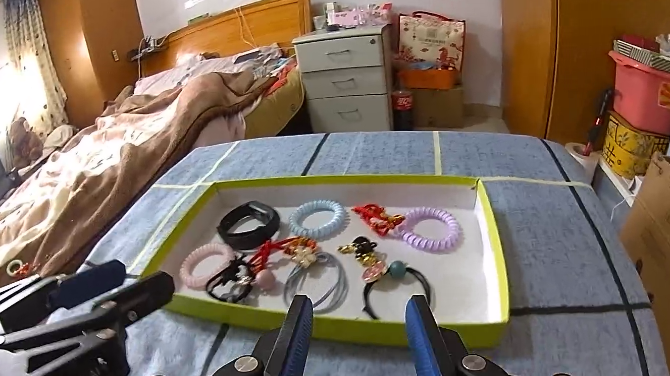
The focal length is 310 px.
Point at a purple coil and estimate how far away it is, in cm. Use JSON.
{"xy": [416, 214], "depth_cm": 27.4}
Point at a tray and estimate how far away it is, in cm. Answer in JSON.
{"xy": [466, 278], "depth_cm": 22.0}
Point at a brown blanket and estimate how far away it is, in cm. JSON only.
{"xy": [147, 142], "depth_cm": 78.9}
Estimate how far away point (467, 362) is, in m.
0.079
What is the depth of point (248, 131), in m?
1.019
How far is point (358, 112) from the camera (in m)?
1.383
